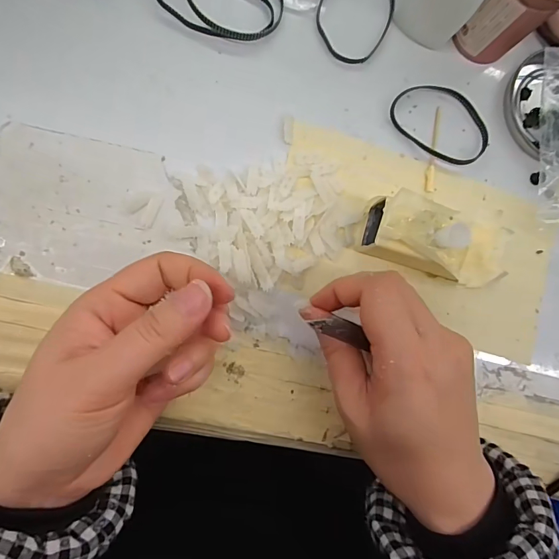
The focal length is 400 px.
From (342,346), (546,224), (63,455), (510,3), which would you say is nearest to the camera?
(63,455)

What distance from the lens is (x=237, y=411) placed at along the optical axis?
0.244 m

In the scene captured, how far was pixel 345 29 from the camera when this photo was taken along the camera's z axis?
10.32 inches

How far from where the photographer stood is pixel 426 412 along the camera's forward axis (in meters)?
0.178

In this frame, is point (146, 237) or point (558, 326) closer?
point (146, 237)

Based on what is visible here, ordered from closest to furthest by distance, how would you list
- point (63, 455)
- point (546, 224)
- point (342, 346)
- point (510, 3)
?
point (63, 455) → point (342, 346) → point (510, 3) → point (546, 224)

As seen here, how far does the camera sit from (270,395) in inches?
9.79

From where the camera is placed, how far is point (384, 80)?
10.57 inches

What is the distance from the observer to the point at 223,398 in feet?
0.799

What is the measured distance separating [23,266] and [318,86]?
209mm

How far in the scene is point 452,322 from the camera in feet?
0.890

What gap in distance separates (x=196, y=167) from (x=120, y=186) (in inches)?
1.81

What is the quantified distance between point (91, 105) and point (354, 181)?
16.6 centimetres

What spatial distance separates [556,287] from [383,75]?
190mm

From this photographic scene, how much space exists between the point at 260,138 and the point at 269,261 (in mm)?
79

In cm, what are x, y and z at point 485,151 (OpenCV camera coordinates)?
(14.3, -8.9, 28.0)

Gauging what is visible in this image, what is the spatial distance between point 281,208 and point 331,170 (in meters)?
0.043

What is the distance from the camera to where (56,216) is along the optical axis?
23.2 centimetres

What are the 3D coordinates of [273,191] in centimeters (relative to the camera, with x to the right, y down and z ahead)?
(-0.3, -5.4, 24.7)

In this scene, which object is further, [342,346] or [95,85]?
[95,85]

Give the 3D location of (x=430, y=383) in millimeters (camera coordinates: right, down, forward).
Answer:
(67, 46, 178)

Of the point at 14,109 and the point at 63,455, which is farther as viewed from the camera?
the point at 14,109

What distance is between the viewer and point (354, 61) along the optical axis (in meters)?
0.263
